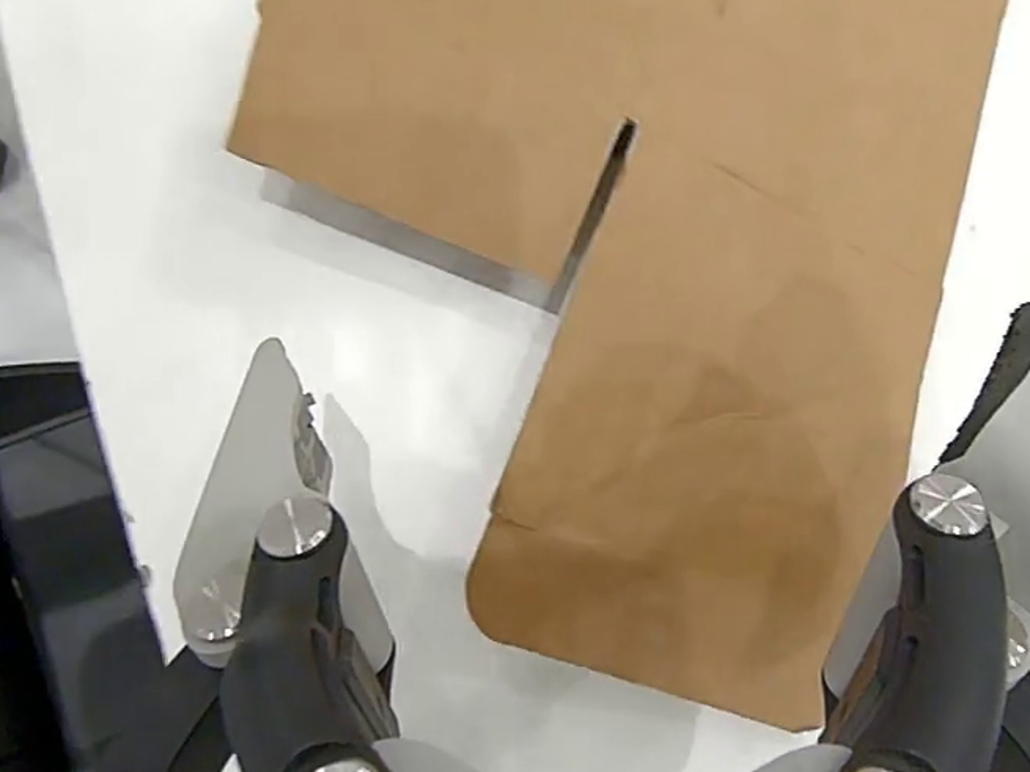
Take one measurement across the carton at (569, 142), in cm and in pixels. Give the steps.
Actual size: about 15.9 cm
Edges: (252, 44), (946, 259)
Size in pixels = sqrt((946 - 252)^2 + (259 - 44)^2) = 727 px
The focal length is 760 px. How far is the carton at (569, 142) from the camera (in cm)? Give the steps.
Distance = focal length * actual size / size in pixels = 760 * 15.9 / 727 = 16.6 cm
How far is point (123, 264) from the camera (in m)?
0.156
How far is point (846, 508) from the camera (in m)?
0.159
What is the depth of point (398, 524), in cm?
15.0
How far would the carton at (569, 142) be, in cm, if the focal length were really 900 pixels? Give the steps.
Distance = focal length * actual size / size in pixels = 900 * 15.9 / 727 = 19.7 cm
